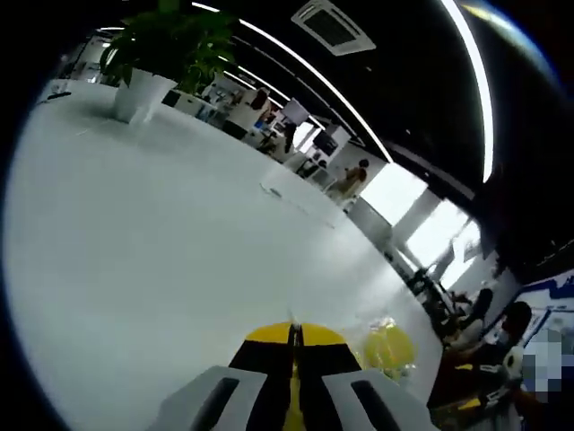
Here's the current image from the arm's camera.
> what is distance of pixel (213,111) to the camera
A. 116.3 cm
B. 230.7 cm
B
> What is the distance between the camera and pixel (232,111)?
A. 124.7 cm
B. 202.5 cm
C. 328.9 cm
B
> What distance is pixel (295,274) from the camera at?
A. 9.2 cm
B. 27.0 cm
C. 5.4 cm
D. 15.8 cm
B
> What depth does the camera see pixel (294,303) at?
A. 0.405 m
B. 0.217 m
B
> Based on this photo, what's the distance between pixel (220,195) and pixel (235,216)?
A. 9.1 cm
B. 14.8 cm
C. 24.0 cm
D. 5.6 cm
D
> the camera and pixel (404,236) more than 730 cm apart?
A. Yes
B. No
B
